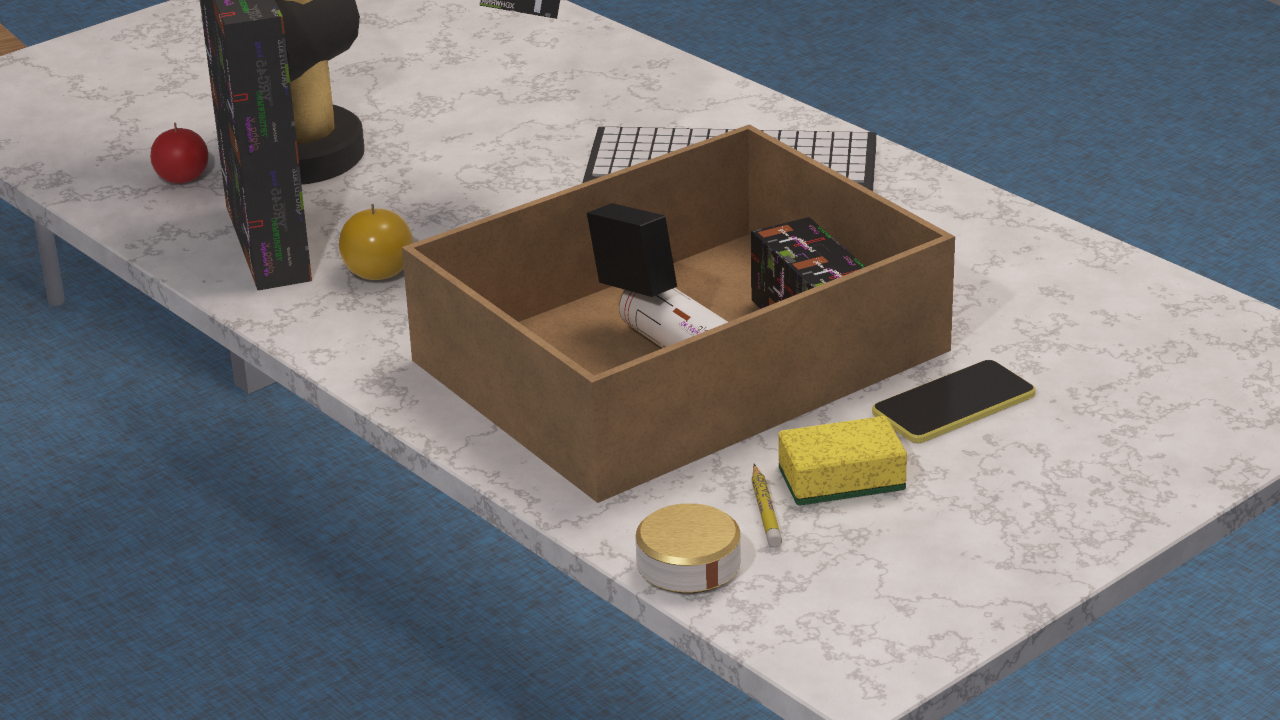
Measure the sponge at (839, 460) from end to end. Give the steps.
Real span ≈ 10.7 cm
Edges: (779, 469), (905, 451)
Apparent span = √((905 − 779)² + (469 − 451)²) = 127 px
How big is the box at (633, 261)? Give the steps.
Real span ≈ 8.1 cm
Edges: (624, 206), (639, 293)
Apparent span = √((639 − 624)² + (293 − 206)²) = 88 px
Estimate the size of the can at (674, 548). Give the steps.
Real span ≈ 8.3 cm
Edges: (636, 548), (740, 548)
Apparent span = 740 − 636 = 104 px
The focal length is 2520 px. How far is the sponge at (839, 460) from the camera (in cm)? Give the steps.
Depth = focal length × real span ÷ apparent span = 2520 × 10.7 ÷ 127 = 212.3 cm
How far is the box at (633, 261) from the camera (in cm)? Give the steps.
Depth = focal length × real span ÷ apparent span = 2520 × 8.1 ÷ 88 = 232.0 cm
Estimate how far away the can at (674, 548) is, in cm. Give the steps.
Depth = focal length × real span ÷ apparent span = 2520 × 8.3 ÷ 104 = 201.1 cm
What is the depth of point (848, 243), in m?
2.40
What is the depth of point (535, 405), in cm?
217.2
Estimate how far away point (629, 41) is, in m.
2.96
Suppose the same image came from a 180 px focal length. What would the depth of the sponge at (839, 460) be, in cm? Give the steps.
Depth = focal length × real span ÷ apparent span = 180 × 10.7 ÷ 127 = 15.2 cm
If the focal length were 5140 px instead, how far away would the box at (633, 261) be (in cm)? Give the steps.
Depth = focal length × real span ÷ apparent span = 5140 × 8.1 ÷ 88 = 473.1 cm
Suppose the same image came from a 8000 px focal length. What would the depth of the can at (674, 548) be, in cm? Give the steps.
Depth = focal length × real span ÷ apparent span = 8000 × 8.3 ÷ 104 = 638.5 cm
